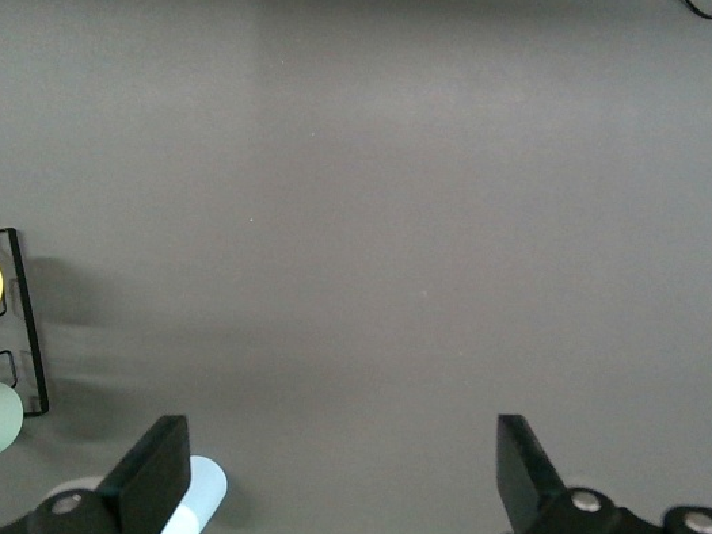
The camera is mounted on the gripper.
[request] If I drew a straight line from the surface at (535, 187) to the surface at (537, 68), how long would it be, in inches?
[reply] 5.2 in
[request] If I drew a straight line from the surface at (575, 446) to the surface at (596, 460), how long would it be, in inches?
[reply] 1.3 in
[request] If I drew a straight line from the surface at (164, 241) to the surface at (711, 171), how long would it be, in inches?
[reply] 25.1 in
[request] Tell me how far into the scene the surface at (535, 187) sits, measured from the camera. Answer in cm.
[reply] 59.6 cm
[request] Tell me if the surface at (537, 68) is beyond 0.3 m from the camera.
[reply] yes
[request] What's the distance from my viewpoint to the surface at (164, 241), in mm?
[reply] 610 mm
